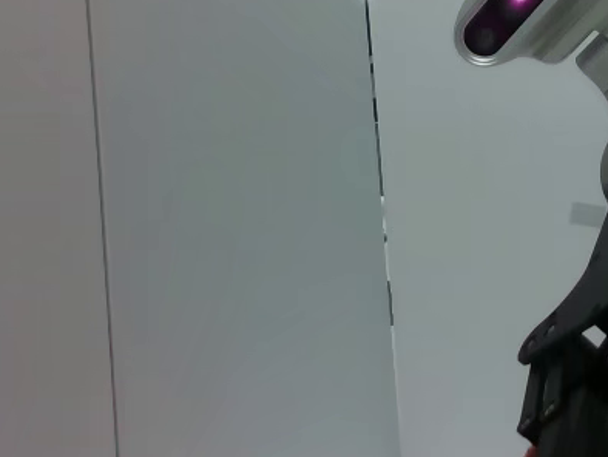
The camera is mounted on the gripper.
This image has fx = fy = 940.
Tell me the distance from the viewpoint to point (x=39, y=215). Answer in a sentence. I'd say 21 inches.
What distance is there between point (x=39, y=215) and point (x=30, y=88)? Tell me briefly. Around 3 inches.
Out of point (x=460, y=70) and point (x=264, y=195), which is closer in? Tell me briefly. Point (x=264, y=195).
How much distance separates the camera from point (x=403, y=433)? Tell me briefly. Estimated at 36 inches.
